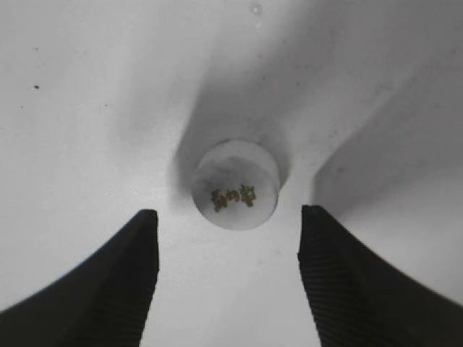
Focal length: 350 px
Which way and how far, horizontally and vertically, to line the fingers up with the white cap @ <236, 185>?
Right: 0.002m, up: 0.022m.

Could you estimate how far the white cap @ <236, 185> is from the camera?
0.106m.

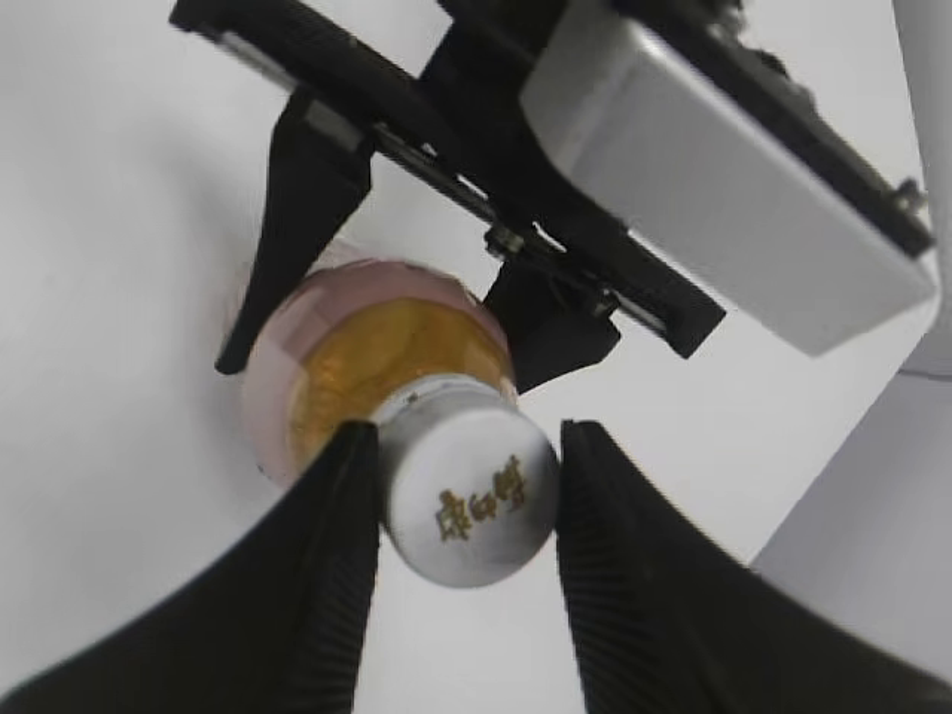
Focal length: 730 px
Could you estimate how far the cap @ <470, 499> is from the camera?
0.118m.

